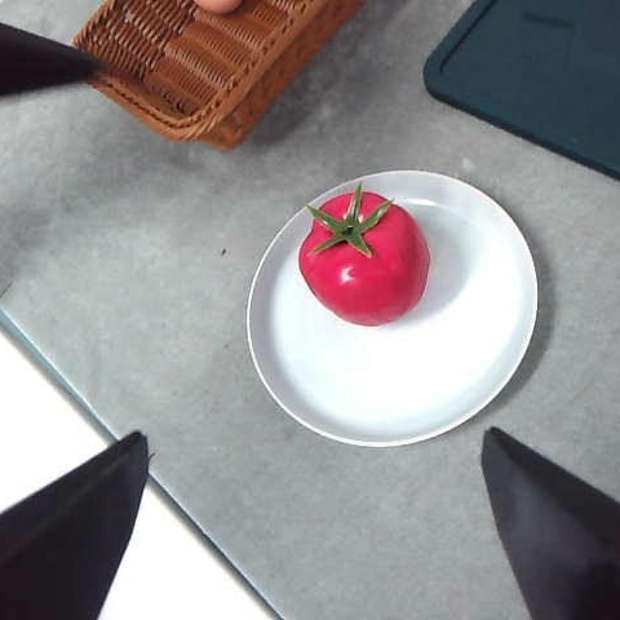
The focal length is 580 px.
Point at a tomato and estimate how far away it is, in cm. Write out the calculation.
Position in the image: (363, 252)
Edges: (334, 197), (394, 319)
Span in the image = sqrt((394 - 334)^2 + (319 - 197)^2) = 136 px
Actual span ≈ 8.1 cm
Distance from the camera = focal length * actual span / span in the image = 580 * 8.1 / 136 = 34.5 cm
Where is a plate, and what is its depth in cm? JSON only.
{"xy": [395, 384], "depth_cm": 36.1}
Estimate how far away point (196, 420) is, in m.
0.402
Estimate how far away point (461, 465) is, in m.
0.334
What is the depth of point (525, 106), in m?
0.398
